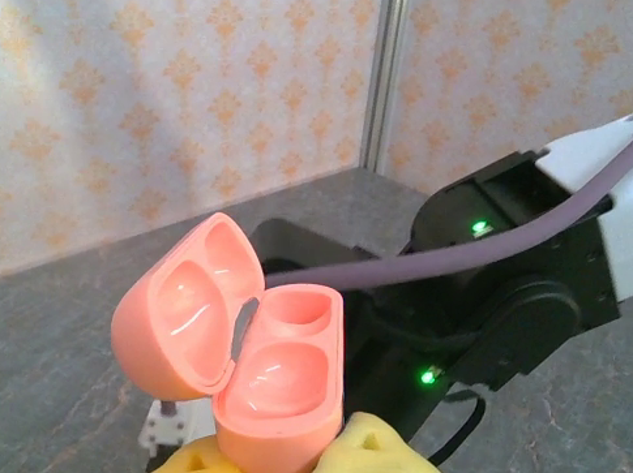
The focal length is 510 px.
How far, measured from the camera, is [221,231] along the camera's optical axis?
11.3cm

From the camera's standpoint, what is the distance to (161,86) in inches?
27.60

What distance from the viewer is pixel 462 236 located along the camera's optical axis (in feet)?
0.73

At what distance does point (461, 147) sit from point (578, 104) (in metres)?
0.20

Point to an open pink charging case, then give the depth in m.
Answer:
[278, 386], 0.085 m

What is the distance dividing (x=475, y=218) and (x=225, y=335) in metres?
0.16

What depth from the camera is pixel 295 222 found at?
0.82 meters

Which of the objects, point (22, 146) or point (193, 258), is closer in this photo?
point (193, 258)

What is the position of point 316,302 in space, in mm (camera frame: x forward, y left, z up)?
(116, 0, -15)

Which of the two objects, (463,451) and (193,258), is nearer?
(193,258)

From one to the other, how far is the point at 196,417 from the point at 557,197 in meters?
0.21

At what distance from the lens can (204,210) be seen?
82.7cm

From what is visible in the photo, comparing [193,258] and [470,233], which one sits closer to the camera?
[193,258]

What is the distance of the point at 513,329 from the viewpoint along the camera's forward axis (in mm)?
204

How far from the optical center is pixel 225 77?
2.523 feet

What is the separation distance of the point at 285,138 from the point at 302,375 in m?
0.84

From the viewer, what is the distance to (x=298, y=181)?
96.3 centimetres

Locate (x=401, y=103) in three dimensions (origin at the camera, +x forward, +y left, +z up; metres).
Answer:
(1.000, -0.157, 0.249)
